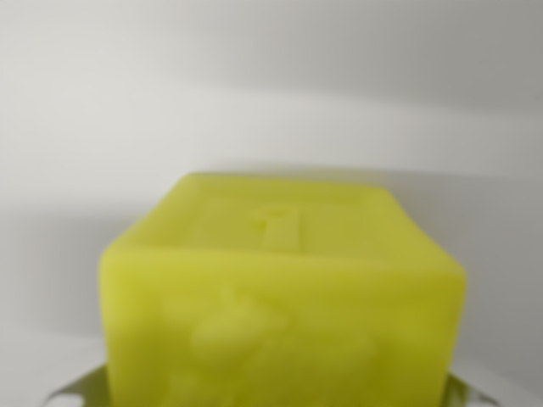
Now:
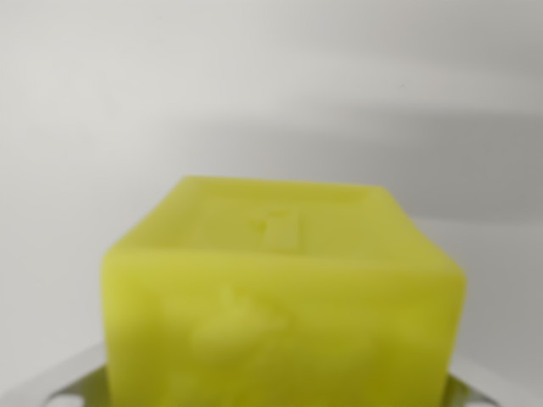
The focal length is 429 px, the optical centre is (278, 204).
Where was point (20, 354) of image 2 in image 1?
out of view
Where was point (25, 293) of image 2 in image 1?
out of view
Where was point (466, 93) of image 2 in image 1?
out of view
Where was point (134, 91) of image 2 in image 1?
out of view
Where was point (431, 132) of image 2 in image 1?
out of view
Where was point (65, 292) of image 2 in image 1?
out of view
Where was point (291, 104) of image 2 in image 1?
[303, 133]
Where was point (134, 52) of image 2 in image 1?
out of view
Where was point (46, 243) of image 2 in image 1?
out of view
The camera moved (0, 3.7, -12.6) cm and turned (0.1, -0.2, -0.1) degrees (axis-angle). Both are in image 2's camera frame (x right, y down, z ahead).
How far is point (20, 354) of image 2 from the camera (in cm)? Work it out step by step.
In image 1: out of view, so can't triangulate
Depth ≈ 28.2 cm
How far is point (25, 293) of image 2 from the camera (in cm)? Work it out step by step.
In image 1: out of view, so can't triangulate
Depth ≈ 27.0 cm
